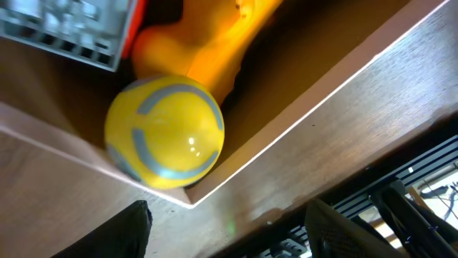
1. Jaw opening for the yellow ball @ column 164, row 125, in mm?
55 mm
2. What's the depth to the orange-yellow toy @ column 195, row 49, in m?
0.126 m
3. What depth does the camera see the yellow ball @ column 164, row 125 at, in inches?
3.9 in
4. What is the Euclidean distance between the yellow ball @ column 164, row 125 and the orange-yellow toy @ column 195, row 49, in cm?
5.0 cm
